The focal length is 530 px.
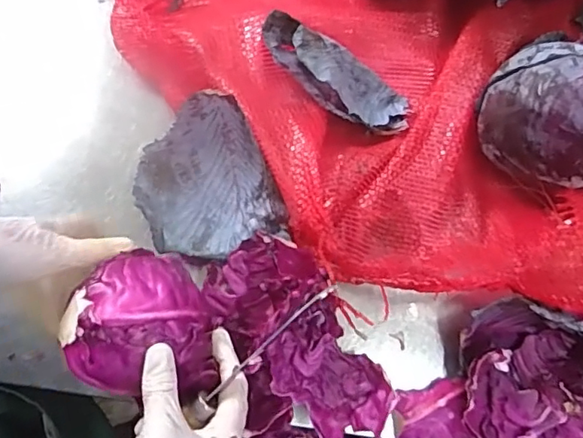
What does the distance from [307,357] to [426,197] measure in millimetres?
165

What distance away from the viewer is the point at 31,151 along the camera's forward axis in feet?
2.266

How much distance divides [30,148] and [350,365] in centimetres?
53.3

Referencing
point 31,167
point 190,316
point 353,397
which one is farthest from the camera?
point 31,167

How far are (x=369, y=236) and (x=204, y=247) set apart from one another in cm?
13.5

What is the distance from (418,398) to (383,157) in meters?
0.190

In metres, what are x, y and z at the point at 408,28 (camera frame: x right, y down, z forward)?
(0.106, -0.173, 0.476)

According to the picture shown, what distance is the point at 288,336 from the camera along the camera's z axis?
39.1 centimetres

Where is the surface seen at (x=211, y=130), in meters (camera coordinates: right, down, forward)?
(-0.069, -0.076, 0.443)

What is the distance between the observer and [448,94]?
44.6 centimetres

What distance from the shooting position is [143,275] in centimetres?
35.1

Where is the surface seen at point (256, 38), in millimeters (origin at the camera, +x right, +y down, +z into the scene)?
(-32, -162, 461)

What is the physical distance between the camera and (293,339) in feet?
1.292

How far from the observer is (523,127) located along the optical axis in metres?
0.399

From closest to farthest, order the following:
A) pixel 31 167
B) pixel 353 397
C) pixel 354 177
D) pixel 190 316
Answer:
pixel 190 316 → pixel 353 397 → pixel 354 177 → pixel 31 167

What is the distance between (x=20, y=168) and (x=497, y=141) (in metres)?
0.584

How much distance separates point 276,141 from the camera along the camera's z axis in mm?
427

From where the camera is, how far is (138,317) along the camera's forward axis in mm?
331

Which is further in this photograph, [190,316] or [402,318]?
[402,318]

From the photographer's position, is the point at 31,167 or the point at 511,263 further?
the point at 31,167

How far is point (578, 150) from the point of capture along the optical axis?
0.389 m

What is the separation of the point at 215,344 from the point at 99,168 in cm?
19.4
